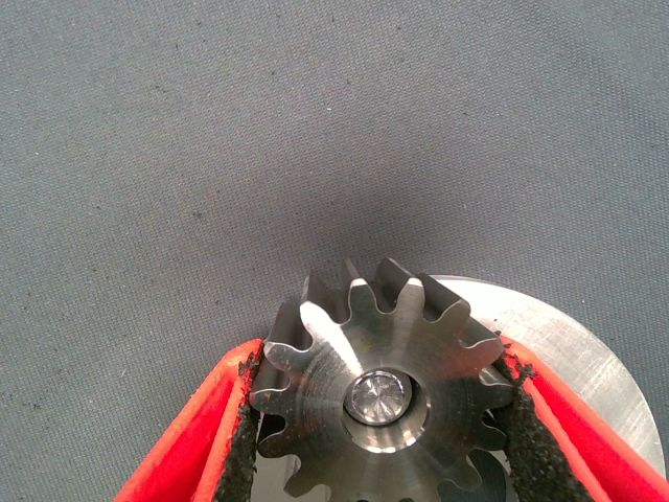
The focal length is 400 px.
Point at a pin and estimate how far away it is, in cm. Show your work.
Position in the image: (379, 401)
Edge pixels: (345, 398), (411, 398)
Span in pixels = 411 - 345 = 66 px
Real span ≈ 1.3 cm
Distance from the camera = focal length × real span / span in pixels = 400 × 1.3 / 66 = 7.9 cm
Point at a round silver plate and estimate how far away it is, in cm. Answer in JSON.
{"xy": [569, 349], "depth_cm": 10.8}
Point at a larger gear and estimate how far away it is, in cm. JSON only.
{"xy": [324, 382], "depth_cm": 7.3}
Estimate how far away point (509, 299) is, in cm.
10.6
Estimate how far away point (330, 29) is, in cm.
10.0
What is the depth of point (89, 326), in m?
0.107
